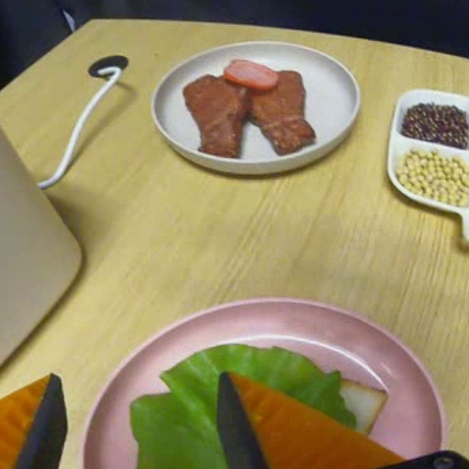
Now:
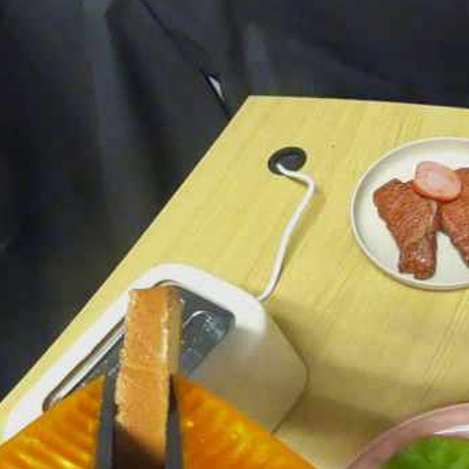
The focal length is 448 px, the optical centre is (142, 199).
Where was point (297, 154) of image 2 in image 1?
[120, 61]
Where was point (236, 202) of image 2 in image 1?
[50, 100]
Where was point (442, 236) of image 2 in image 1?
[251, 125]
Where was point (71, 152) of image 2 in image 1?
out of view
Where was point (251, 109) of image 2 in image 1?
[88, 29]
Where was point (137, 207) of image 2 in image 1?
out of view
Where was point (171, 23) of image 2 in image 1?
out of view
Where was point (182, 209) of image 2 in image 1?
out of view
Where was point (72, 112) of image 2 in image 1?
out of view
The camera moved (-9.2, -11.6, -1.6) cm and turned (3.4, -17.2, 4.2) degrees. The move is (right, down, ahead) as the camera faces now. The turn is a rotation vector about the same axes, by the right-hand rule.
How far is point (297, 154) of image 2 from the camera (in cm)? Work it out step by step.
In image 1: (120, 61)
Lens distortion: too large to triangulate
Estimated depth ~ 62.5 cm
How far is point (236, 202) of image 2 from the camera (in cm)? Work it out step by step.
In image 1: (50, 100)
Lens distortion: too large to triangulate
Estimated depth ~ 62.2 cm
